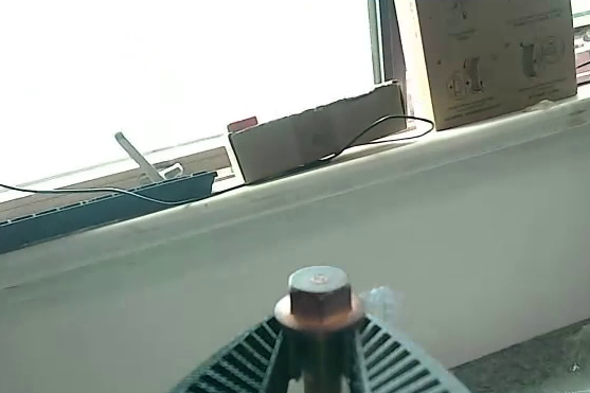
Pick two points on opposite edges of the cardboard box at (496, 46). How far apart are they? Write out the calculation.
True size ≈ 18.7 cm
Edges: (406, 58), (573, 37)
Size in pixels = √((573 − 406)² + (58 − 37)²) = 168 px
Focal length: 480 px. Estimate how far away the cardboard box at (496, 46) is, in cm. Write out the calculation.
Distance = focal length × true size / size in pixels = 480 × 18.7 / 168 = 53.4 cm
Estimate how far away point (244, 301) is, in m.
0.50
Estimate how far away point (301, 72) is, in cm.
77.8
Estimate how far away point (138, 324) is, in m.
0.48
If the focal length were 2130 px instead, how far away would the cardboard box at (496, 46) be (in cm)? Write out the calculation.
Distance = focal length × true size / size in pixels = 2130 × 18.7 / 168 = 237.1 cm
